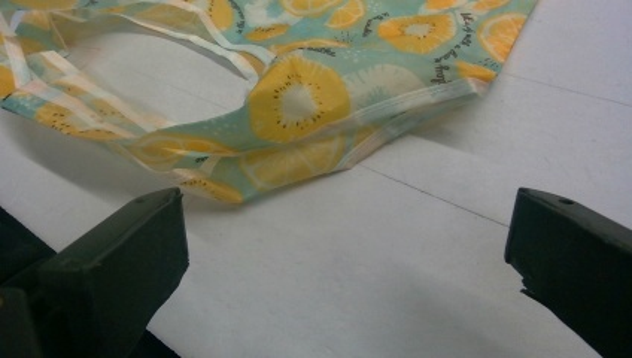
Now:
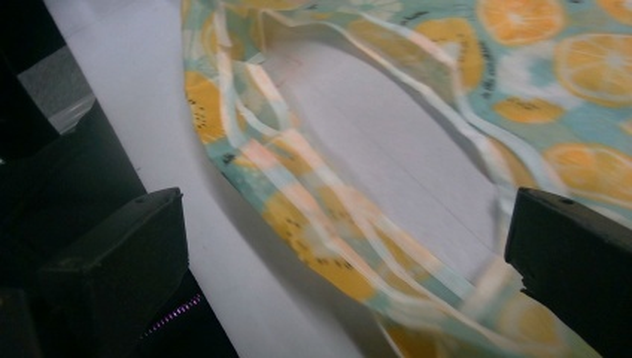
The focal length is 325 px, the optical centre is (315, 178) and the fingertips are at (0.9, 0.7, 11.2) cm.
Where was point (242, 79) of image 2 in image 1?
[39, 64]
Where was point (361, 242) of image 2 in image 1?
[130, 125]
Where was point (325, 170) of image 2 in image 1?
[101, 92]
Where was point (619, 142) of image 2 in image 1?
[324, 33]
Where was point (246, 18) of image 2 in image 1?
[49, 30]
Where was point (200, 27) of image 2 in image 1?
out of view
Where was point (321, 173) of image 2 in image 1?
[95, 93]
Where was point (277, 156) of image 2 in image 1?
[55, 89]
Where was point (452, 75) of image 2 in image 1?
[204, 19]
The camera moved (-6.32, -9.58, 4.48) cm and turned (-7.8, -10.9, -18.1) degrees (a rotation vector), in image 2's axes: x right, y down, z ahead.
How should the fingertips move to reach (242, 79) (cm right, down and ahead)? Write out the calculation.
Match in image 1: (39, 64)
Lens distortion: small
Corrected for the turn = (39, 64) rotated by (7.8, 10.9, 18.1) degrees = (167, -39)
Parallax in y = -39 - 79 = -118 px
Pixels from centre = -39 - 178 = -217 px
Depth = (focal length * move down - pixels from centre * move ahead) / parallax = (325 * (-9.58) - (-217) * 4.48) / (-118) = (-3113.5 - (-972.16)) / (-118) = -2141.34 / (-118) = 18.1 cm
Right of the camera = (x - centre x) * depth / focal length = (242 - 315) * 18.1 / 325 = -4.1 cm
Down from the camera = (y - centre y) * depth / focal length = (79 - 178) * 18.1 / 325 = -5.5 cm
Offset = (right, down, depth) - fingertips = (-4.1, -5.5, 18.1) - (0.9, 0.7, 11.2) = (-5.0, -6.2, 6.9) cm
Is that point where the fingertips would close? no
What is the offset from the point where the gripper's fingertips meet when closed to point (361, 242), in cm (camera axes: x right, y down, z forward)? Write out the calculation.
Match in image 1: (130, 125)
Lens distortion: small
Corrected for the turn = (130, 125) rotated by (7.8, 10.9, 18.1) degrees = (229, 41)
Parallax in y = 41 - 242 = -201 px
Pixels from centre = 41 - 178 = -137 px
Depth = (focal length * move down - pixels from centre * move ahead) / parallax = (325 * (-9.58) - (-137) * 4.48) / (-201) = (-3113.5 - (-613.76)) / (-201) = -2499.74 / (-201) = 12.4 cm
Right of the camera = (x - centre x) * depth / focal length = (361 - 315) * 12.4 / 325 = 1.8 cm
Down from the camera = (y - centre y) * depth / focal length = (242 - 178) * 12.4 / 325 = 2.4 cm
Offset = (right, down, depth) - fingertips = (1.8, 2.4, 12.4) - (0.9, 0.7, 11.2) = (0.9, 1.7, 1.2) cm
Is that point where the fingertips would close? no
